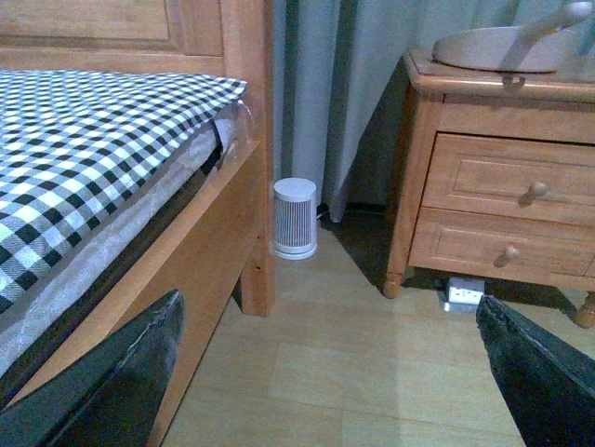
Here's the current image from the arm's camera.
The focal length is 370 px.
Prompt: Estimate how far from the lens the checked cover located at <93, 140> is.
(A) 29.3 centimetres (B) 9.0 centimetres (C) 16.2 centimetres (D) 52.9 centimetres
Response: (A) 29.3 centimetres

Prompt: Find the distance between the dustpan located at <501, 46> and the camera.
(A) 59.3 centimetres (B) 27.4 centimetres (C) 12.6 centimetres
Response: (A) 59.3 centimetres

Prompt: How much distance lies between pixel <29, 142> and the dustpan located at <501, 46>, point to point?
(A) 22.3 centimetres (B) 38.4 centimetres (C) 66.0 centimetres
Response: (C) 66.0 centimetres

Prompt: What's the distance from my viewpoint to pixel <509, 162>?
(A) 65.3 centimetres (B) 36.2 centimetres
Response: (A) 65.3 centimetres

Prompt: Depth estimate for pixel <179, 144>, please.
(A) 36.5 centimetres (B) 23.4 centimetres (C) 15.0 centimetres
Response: (A) 36.5 centimetres

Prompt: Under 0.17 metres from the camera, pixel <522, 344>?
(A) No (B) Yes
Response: (B) Yes

